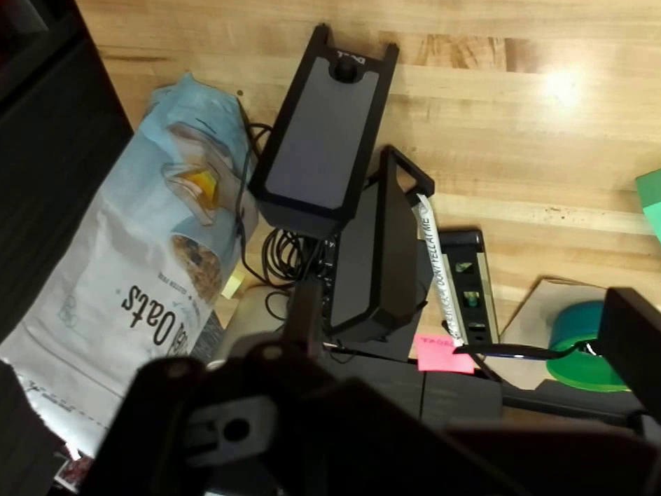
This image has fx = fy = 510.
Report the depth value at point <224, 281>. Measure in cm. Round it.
That's 46 centimetres.
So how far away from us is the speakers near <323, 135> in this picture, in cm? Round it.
Approximately 32 centimetres.
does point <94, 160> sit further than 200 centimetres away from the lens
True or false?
false
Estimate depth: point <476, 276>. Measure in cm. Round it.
It's 54 centimetres away.
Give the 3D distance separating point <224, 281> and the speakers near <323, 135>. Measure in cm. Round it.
It's about 20 centimetres.
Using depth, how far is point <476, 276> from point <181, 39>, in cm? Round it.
It comes to 36 centimetres.
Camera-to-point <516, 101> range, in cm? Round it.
Maybe 39 centimetres.
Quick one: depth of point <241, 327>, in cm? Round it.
It's about 65 centimetres away.
